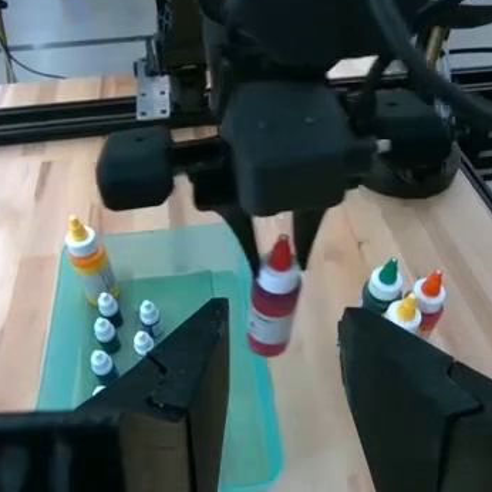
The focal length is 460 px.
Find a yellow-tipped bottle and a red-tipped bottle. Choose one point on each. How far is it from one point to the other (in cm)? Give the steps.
Yellow-tipped bottle: at (88, 256), depth ≈ 43.5 cm
Red-tipped bottle: at (275, 290), depth ≈ 30.0 cm
Offset in the image plane ≈ 16.9 cm
Depth offset = 43.5 - 30.0 = 13.5 cm
Total distance = √(offset in the image plane² + depth offset²) = √(16.9² + 13.5²) = 21.6 cm
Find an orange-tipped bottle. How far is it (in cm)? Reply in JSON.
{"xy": [430, 290], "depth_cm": 38.1}
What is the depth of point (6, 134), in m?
0.677
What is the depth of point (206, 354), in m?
0.075
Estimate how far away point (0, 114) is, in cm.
71.2
